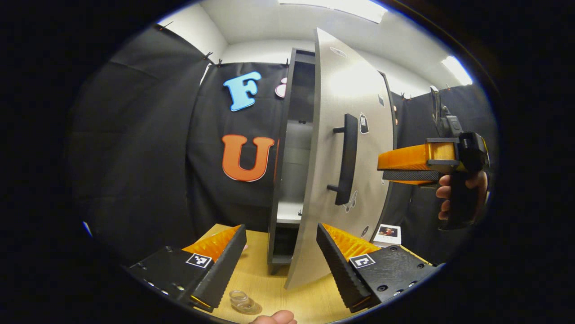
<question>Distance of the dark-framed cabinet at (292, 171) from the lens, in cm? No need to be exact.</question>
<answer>60 centimetres</answer>
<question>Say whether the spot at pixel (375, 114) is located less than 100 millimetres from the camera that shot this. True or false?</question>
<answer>false</answer>
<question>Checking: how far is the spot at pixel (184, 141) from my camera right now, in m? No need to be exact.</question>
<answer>0.68 metres</answer>
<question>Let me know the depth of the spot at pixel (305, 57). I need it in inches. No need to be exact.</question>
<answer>13 inches</answer>
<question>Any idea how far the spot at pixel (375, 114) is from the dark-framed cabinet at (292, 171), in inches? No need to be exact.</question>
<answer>16 inches</answer>
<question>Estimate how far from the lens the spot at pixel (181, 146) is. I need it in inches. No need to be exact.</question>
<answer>26 inches</answer>
